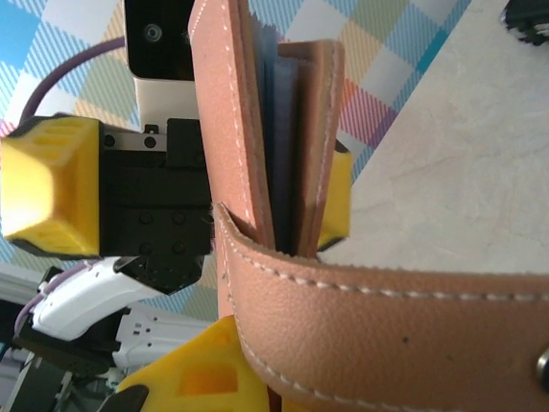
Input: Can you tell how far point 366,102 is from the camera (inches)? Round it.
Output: 30 in
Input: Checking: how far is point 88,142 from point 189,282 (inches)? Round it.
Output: 8 in
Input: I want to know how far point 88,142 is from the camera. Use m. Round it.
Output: 0.14 m
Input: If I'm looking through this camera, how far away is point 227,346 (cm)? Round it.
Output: 8 cm
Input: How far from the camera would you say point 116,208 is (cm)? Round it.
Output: 18 cm
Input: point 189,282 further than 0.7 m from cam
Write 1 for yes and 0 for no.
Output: 0
